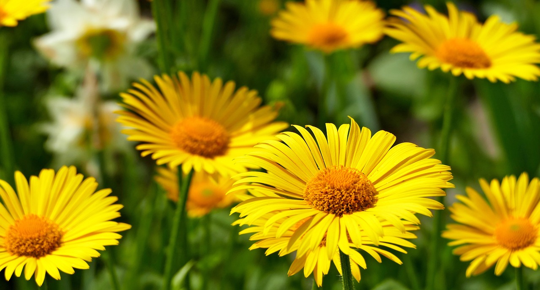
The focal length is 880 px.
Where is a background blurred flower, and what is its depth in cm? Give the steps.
Location: (197, 122)
Edge pixels: (119, 112), (283, 128)
Span in pixels = √((283 - 119)² + (128 - 112)²) = 165 px
Real span ≈ 5.6 cm
Distance = focal length · real span / span in pixels = 880 · 5.6 / 165 = 29.9 cm
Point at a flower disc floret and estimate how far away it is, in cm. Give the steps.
Location: (340, 191)
Edge pixels: (304, 189), (376, 192)
Span in pixels = √((376 - 304)² + (192 - 189)²) = 72 px
Real span ≈ 2.0 cm
Distance = focal length · real span / span in pixels = 880 · 2.0 / 72 = 24.4 cm
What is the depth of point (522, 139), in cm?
40.6
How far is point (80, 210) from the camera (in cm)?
25.9
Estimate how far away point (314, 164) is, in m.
0.256
